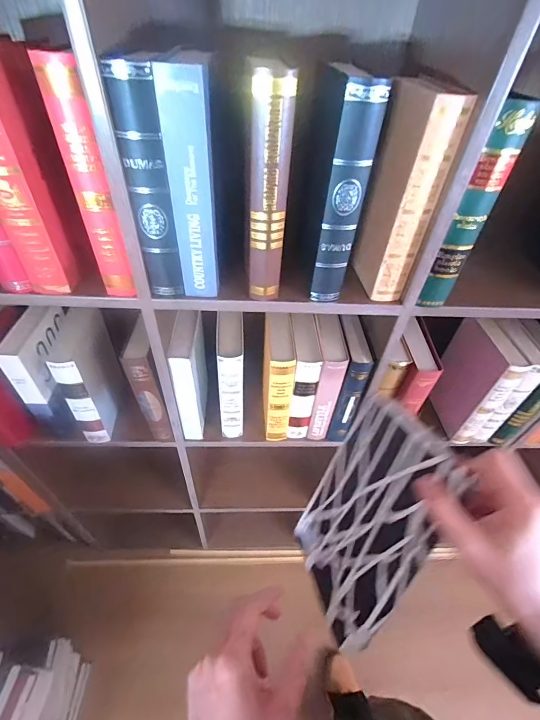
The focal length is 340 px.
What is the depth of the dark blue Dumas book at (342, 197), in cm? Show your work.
Endpoints: (363, 70), (309, 296)
Physical size ≈ 32.0 cm
Apparent size = √((363 − 309)² + (296 − 70)²) = 232 px
Distance = focal length × physical size ÷ apparent size = 340 × 32.0 ÷ 232 = 46.9 cm
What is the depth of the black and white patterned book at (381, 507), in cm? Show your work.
Endpoints: (448, 444), (331, 634)
Physical size ≈ 26.3 cm
Apparent size = √((448 − 331)² + (634 − 444)²) = 223 px
Distance = focal length × physical size ÷ apparent size = 340 × 26.3 ÷ 223 = 40.1 cm
